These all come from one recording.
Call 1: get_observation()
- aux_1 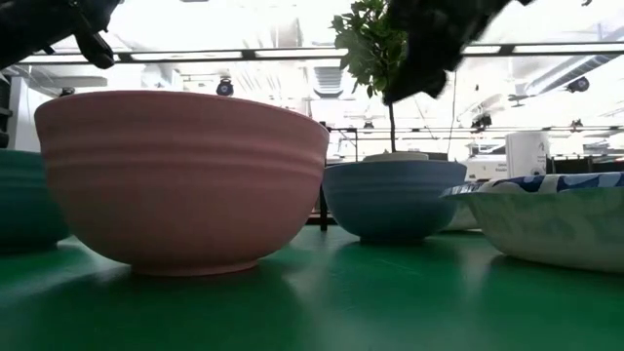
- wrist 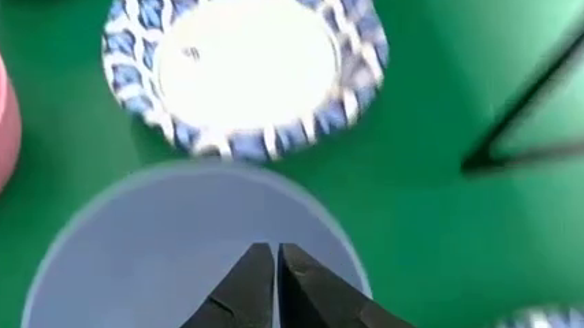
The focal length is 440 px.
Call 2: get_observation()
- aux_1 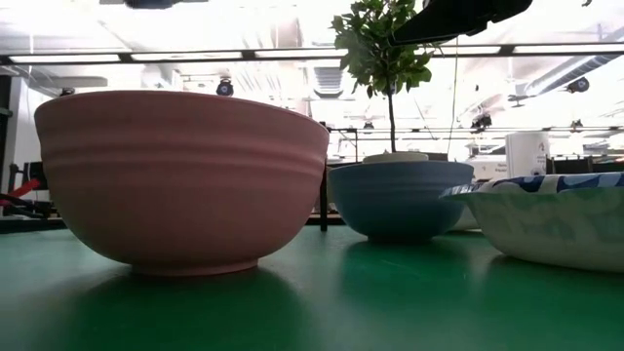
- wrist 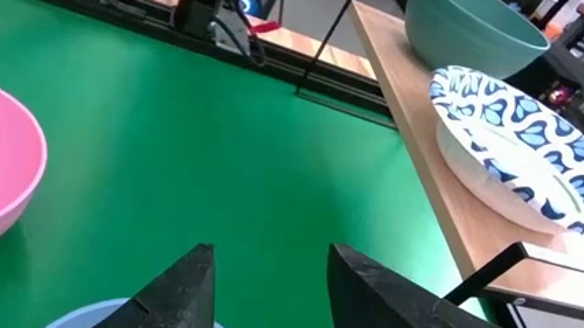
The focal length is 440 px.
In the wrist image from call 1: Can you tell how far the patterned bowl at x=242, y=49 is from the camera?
13 inches

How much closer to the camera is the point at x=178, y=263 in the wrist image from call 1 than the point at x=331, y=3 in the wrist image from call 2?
136 inches

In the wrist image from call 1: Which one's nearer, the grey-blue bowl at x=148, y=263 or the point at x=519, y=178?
the grey-blue bowl at x=148, y=263

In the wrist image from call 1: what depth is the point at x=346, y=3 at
13 inches

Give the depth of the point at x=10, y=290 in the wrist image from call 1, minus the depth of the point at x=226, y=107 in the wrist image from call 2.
-12 inches

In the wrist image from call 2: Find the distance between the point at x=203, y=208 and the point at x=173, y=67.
9 inches

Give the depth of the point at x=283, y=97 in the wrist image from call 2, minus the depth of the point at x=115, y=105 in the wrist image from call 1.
13 inches

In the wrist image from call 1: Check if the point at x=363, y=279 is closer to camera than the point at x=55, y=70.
yep

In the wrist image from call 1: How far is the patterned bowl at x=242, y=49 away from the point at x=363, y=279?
8 inches

